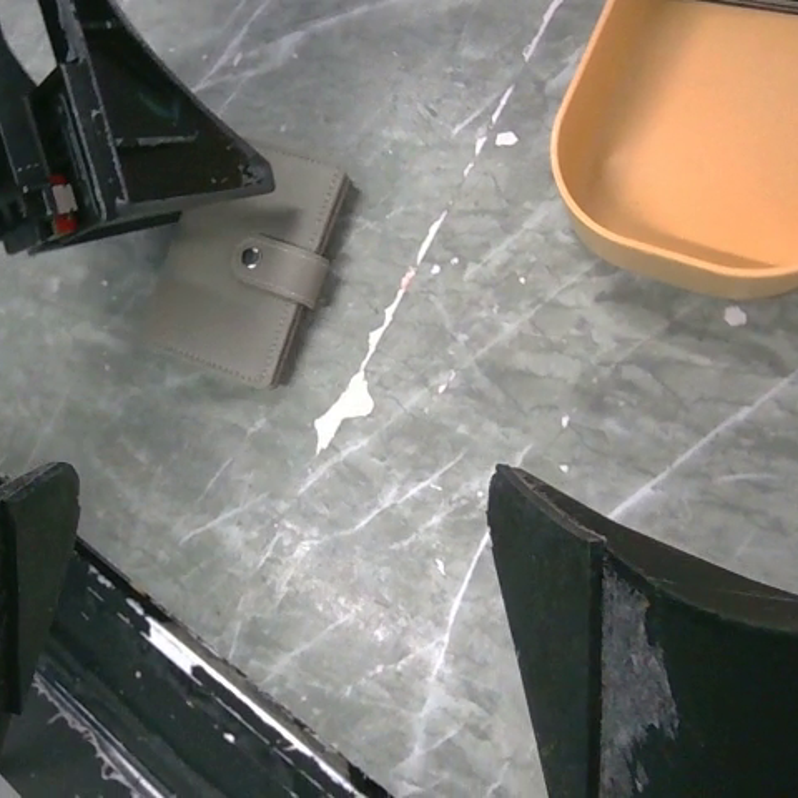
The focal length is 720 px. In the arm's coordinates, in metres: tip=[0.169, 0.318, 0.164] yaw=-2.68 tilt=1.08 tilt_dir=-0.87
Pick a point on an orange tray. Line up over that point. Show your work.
Orange tray: pixel (655, 251)
Where the gripper would land: (459, 498)
Gap right in the image ≈ 0.076 m
Gap up in the image ≈ 0.076 m
Image right, in the arm's axes = (cos(yaw), sin(yaw)) = (cos(-2.68), sin(-2.68)) = (-0.895, -0.445)
Image up, in the arm's axes = (-sin(yaw), cos(yaw)) = (0.445, -0.895)
Move = gap right × image right + gap up × image up = 0.076 × (-0.895, -0.445) + 0.076 × (0.445, -0.895) = (-0.034, -0.102) m
Goal = tip + move = (0.169, 0.318) + (-0.034, -0.102) = (0.135, 0.216) m
Distance to move = √((-0.034)² + (-0.102)²) = 0.108 m
Lined up already (within 0.02 m)? 0.108 ≥ 0.02, so no
